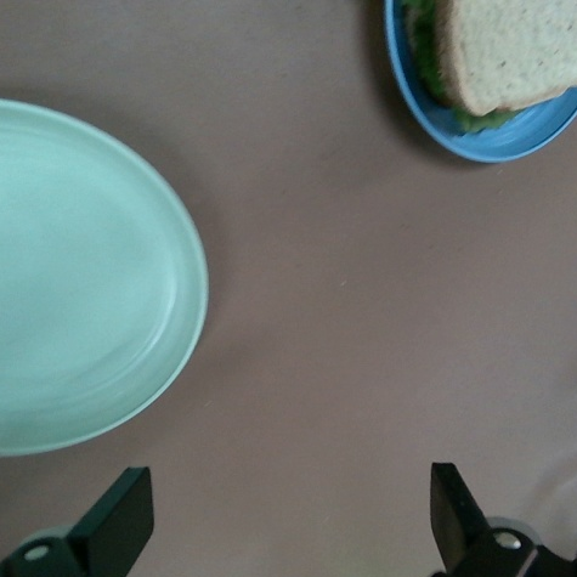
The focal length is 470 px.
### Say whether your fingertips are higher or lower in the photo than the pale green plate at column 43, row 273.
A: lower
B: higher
A

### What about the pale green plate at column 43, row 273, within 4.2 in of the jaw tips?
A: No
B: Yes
A

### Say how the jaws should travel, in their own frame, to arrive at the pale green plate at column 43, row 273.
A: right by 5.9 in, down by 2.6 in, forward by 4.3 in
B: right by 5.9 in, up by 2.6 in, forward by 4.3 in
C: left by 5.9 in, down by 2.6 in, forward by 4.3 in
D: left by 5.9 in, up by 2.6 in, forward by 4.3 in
D

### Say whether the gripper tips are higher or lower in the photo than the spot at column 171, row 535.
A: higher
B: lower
A

